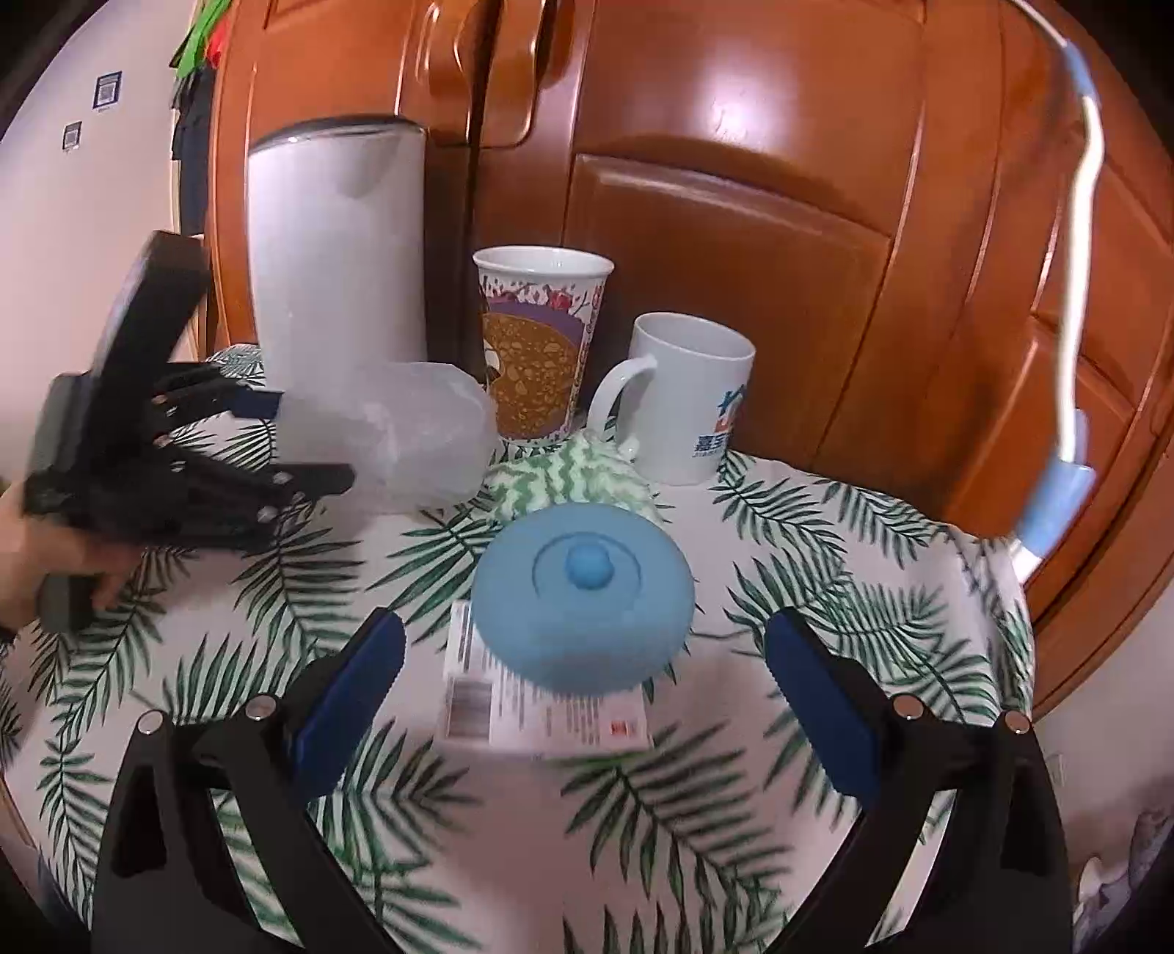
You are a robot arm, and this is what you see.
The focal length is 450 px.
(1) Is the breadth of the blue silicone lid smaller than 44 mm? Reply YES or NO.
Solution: NO
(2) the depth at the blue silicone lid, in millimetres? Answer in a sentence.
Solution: By my estimate, the blue silicone lid is 182 mm from the camera.
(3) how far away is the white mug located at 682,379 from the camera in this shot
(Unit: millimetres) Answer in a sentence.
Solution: Seen from the camera, the white mug located at 682,379 lies at a depth of 256 mm.
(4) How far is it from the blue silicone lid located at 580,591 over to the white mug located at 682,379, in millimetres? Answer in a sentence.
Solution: The blue silicone lid located at 580,591 and the white mug located at 682,379 sit about 143 mm from each other.
